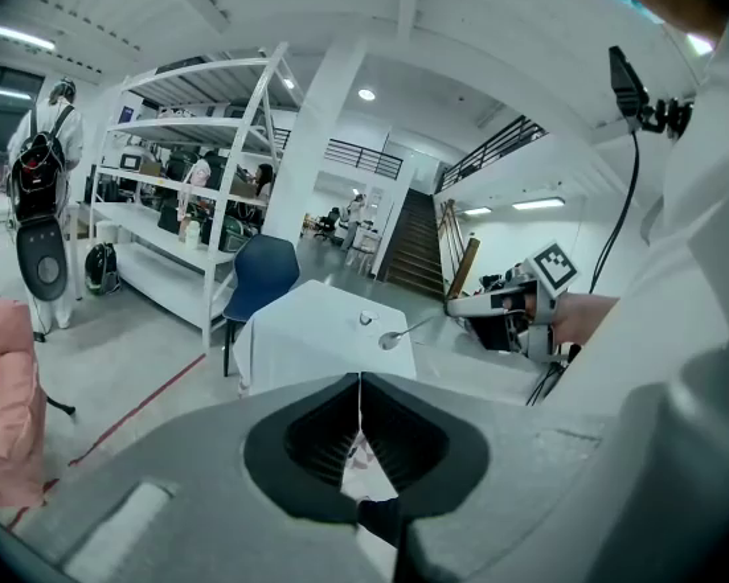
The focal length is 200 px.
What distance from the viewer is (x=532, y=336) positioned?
0.699 ft

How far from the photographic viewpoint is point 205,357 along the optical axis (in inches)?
45.16

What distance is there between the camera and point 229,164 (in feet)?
2.808

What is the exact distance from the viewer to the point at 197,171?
915 mm

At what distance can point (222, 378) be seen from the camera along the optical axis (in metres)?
1.074

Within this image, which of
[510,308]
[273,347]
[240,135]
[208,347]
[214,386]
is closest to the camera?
[510,308]

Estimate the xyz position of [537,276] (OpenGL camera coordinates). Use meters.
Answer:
(0.218, 0.015, -0.205)

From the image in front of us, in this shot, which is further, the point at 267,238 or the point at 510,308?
the point at 267,238

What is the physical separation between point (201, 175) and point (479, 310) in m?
1.569

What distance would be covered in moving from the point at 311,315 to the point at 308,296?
0.181 m

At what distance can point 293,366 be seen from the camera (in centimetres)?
71.2

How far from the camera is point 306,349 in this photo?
0.692 metres

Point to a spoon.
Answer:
(406, 331)

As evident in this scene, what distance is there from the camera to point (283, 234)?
1462 mm

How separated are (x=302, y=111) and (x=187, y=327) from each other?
74.35 inches

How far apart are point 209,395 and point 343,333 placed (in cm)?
92.8

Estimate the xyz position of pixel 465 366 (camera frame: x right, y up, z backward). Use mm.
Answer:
(972, -747, -1780)

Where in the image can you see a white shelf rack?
(222,222)

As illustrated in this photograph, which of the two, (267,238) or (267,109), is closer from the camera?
(267,109)
